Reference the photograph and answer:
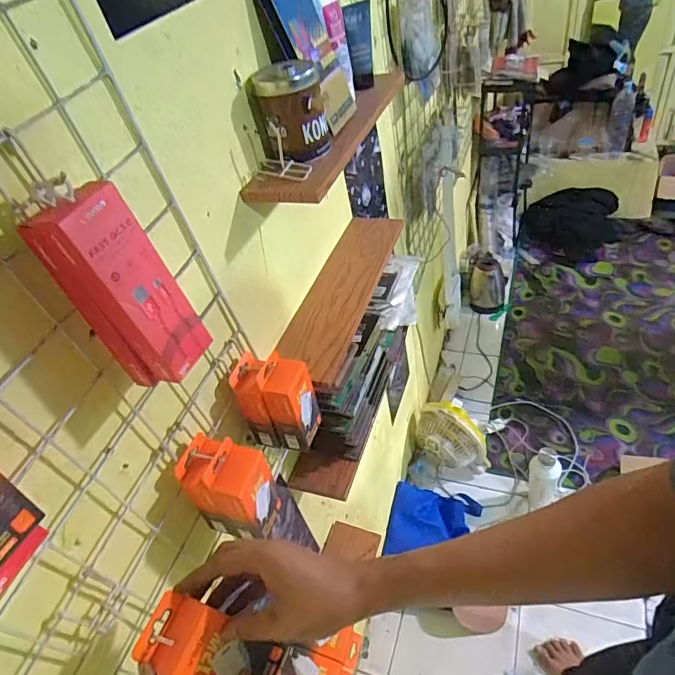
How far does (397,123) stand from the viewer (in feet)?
3.427

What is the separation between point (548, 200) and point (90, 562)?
259.8 cm

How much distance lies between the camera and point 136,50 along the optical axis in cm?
40.5

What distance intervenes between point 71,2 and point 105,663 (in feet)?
1.822

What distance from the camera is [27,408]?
1.162 ft

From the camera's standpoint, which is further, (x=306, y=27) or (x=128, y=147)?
(x=306, y=27)

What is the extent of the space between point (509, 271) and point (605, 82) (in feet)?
3.302

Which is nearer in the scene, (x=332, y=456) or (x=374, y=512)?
(x=332, y=456)

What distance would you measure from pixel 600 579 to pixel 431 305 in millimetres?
1440

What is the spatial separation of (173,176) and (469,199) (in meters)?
1.922

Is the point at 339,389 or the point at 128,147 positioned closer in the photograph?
the point at 128,147

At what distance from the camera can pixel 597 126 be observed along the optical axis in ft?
7.833

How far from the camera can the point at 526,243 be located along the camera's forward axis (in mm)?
2400

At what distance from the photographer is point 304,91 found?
0.531m

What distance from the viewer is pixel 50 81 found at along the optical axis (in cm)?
34.2

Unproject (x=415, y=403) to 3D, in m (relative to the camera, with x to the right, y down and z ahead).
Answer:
(0.256, 0.220, 1.573)

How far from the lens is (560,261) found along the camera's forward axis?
231.2 cm

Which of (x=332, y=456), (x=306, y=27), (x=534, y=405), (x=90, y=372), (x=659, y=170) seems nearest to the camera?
(x=90, y=372)

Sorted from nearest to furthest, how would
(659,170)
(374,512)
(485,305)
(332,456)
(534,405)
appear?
(332,456), (374,512), (534,405), (485,305), (659,170)

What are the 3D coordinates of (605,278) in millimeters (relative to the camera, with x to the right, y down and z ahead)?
(1217, -267, 2168)

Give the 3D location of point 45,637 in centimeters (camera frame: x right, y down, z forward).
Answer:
(-23.2, 23.8, 37.9)

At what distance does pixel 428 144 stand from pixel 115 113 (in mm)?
1056

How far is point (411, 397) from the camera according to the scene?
156.9cm
